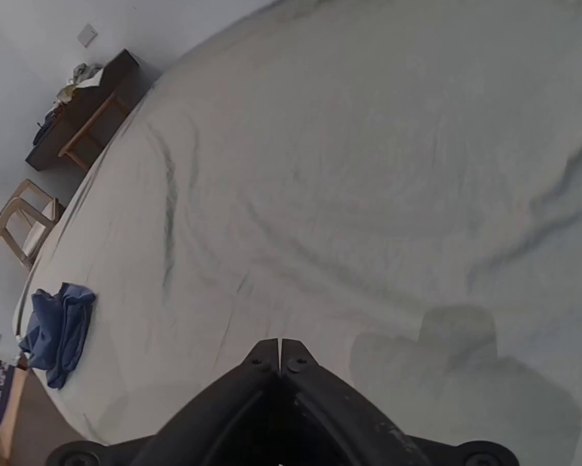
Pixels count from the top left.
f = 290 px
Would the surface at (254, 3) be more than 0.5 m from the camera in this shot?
yes
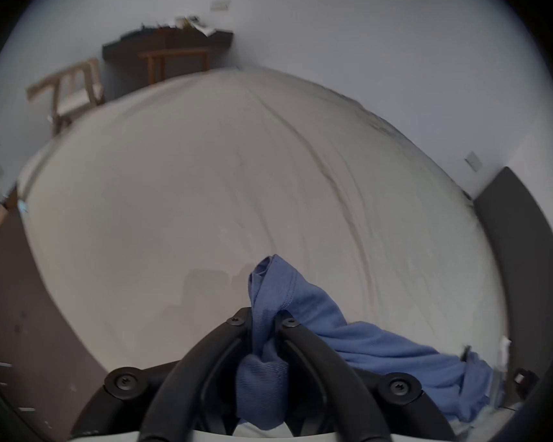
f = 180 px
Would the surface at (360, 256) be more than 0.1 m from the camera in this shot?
yes
